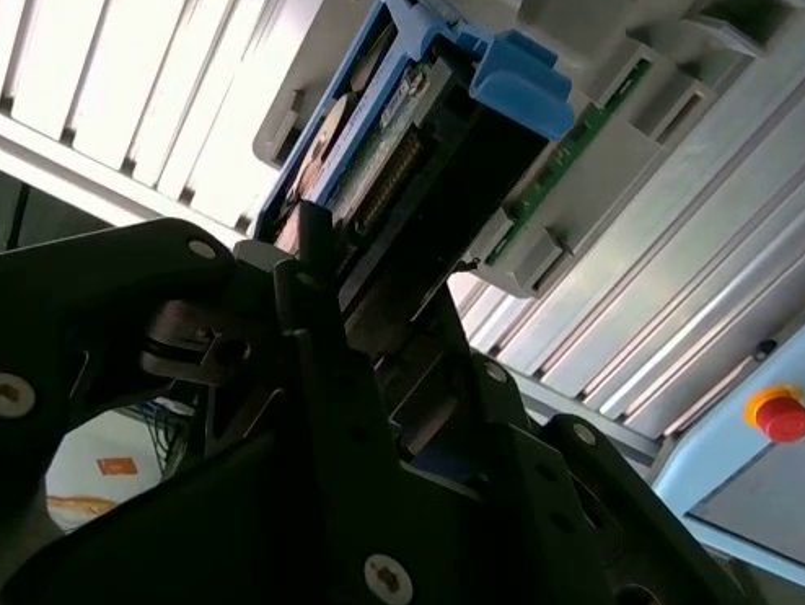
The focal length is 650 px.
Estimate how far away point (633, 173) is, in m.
0.38
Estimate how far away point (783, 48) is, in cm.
34.1
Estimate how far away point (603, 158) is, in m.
0.37
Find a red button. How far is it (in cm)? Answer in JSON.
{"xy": [786, 421], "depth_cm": 40.5}
